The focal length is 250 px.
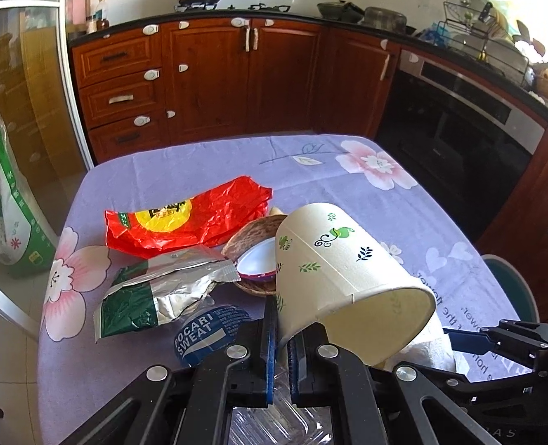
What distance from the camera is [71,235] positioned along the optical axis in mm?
261

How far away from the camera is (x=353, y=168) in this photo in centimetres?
41.5

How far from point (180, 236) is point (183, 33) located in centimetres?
106.4

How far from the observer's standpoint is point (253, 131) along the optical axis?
134.3 cm

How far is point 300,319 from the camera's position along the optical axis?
89mm

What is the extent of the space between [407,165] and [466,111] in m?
0.348

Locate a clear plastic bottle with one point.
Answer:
[220,335]

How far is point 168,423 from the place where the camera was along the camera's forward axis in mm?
50

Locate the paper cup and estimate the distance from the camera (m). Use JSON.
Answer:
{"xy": [340, 277], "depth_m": 0.096}

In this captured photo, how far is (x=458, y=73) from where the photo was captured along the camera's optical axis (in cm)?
52.8

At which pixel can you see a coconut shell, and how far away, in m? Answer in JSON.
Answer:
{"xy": [253, 236], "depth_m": 0.267}

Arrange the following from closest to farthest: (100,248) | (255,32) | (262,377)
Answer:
(262,377) < (100,248) < (255,32)

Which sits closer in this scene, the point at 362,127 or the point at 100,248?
the point at 100,248

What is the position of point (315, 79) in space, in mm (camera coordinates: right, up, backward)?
(221, 794, -1228)

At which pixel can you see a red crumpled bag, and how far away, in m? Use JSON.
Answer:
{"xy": [187, 219], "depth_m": 0.289}

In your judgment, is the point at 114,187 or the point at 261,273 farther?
the point at 114,187

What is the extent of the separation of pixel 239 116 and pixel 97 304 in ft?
4.025

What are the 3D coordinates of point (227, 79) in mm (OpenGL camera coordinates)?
(-223, 697, -1076)

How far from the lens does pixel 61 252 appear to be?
23.9cm

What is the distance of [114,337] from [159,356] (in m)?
0.052

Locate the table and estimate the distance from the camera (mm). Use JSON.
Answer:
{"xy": [369, 203], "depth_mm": 352}

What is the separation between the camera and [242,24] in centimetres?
89.3
